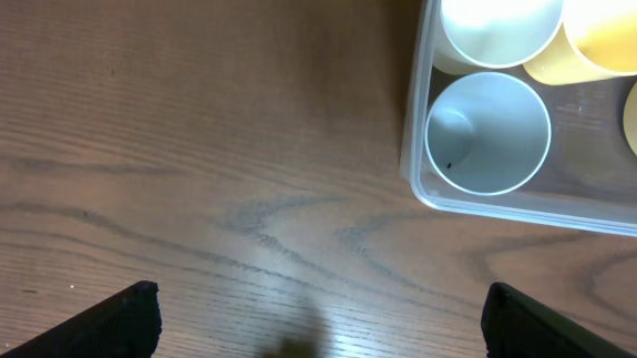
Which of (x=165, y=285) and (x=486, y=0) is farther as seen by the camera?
(x=165, y=285)

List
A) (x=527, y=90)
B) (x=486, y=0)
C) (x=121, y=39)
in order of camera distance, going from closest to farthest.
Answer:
(x=527, y=90) < (x=486, y=0) < (x=121, y=39)

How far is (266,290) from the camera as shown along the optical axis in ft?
1.051

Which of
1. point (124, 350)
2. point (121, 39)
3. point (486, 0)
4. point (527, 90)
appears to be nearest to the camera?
point (124, 350)

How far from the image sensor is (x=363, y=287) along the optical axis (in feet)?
1.043

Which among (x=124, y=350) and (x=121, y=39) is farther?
(x=121, y=39)

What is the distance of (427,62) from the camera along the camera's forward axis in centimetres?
21.7

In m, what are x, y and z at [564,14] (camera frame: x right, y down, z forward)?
(0.147, -0.098, 0.213)

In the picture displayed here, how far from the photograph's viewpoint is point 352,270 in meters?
0.317

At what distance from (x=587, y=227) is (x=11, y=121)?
0.463 meters

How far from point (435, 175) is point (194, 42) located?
22.8 centimetres

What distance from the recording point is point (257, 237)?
317mm

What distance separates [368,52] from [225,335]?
0.914 feet

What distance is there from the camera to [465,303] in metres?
0.317

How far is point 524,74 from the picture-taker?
0.981 feet

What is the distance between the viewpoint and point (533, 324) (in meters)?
0.072

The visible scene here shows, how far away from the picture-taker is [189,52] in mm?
307

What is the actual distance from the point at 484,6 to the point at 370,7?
0.302ft

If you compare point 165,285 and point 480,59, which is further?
point 165,285

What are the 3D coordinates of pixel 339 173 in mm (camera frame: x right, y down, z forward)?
(18, -5, 311)

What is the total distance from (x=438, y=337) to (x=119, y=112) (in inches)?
13.55

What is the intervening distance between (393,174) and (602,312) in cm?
21.9

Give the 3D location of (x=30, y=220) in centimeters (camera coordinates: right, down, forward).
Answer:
(-26.1, 3.7, 32.0)
